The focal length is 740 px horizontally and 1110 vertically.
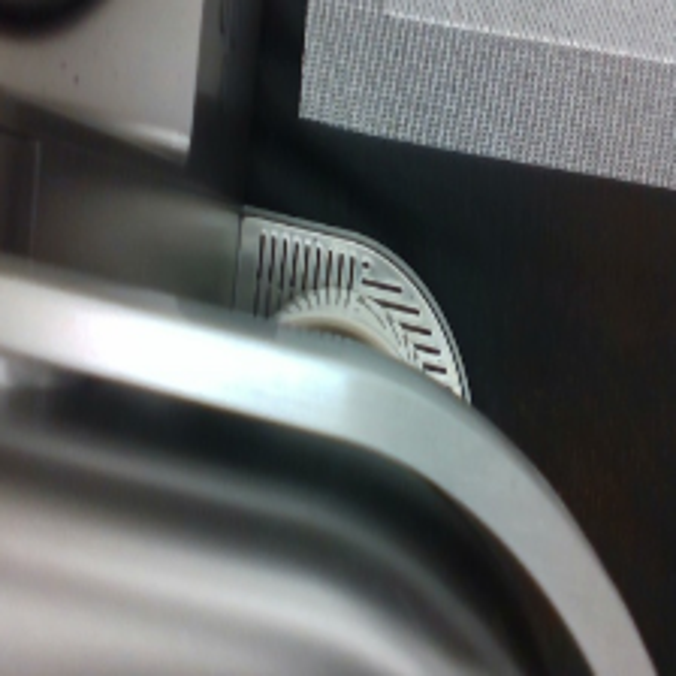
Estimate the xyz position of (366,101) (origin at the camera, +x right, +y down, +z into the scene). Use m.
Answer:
(0.009, -0.082, 0.386)

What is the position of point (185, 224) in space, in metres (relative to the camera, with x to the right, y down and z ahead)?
(-0.057, -0.027, 0.260)

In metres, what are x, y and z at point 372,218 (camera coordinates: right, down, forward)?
(0.012, -0.042, 0.388)

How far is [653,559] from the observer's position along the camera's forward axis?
39.3cm

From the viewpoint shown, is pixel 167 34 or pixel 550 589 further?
pixel 167 34

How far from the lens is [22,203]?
0.471 ft

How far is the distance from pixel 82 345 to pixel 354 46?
1.001 ft

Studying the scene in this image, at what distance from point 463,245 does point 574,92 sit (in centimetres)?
7.7

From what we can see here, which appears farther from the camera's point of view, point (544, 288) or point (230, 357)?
point (544, 288)

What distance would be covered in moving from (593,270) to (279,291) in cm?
16.3

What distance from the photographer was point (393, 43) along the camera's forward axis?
0.39 meters

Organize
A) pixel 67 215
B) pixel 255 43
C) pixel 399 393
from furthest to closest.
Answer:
pixel 255 43 > pixel 67 215 > pixel 399 393

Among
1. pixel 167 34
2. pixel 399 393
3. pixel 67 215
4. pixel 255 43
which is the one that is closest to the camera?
pixel 399 393

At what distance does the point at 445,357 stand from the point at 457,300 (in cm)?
3.1

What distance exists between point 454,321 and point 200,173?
0.531 feet

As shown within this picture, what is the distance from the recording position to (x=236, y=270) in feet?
1.22

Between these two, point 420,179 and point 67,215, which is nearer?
point 67,215

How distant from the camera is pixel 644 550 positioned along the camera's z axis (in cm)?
39.3

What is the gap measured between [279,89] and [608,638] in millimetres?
315

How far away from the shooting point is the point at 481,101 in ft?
1.26

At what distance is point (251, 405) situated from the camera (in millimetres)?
99

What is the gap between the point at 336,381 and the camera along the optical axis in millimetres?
98

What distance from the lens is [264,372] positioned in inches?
3.87
